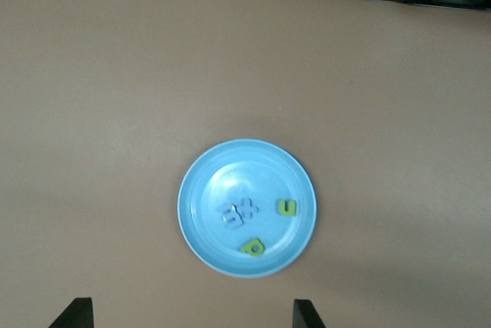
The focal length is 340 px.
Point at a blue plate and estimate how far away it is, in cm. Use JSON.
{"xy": [211, 186], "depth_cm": 51.3}
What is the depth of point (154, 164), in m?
0.532
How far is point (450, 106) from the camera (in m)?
0.465
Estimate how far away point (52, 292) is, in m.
0.567
